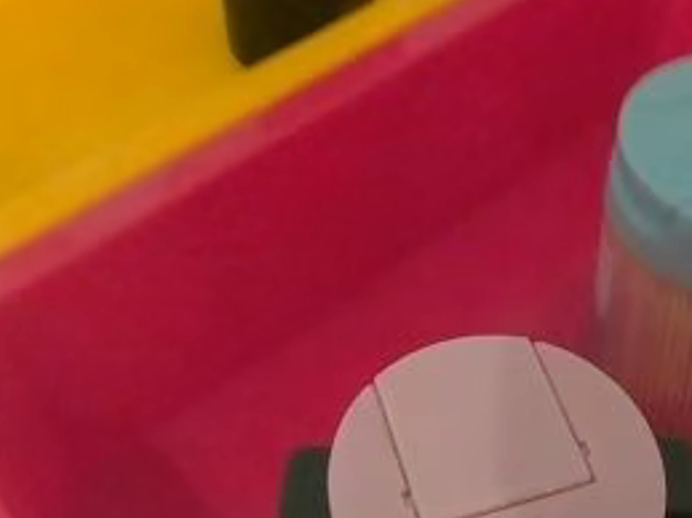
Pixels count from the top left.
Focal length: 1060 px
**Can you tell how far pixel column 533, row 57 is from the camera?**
265 millimetres.

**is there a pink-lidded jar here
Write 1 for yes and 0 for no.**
1

